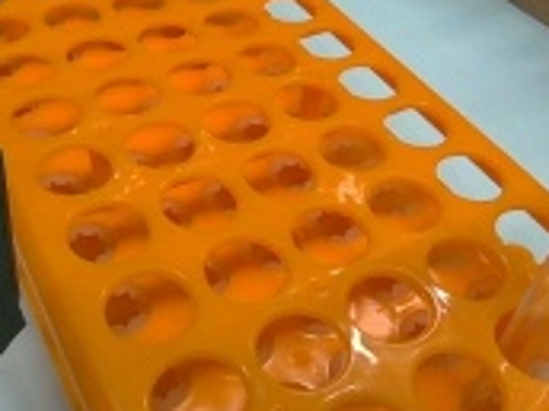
the orange rack seen at column 250, row 211 camera range: 16.6 cm
depth of pixel column 100, row 256: 15.9 cm
pixel column 292, row 320 depth estimate: 14.8 cm
distance from camera to pixel column 90, row 141: 17.7 cm
pixel column 84, row 106 z-depth: 18.7 cm
pixel column 49, row 62 depth from viewpoint: 20.1 cm
depth of pixel column 359, row 329: 14.6 cm
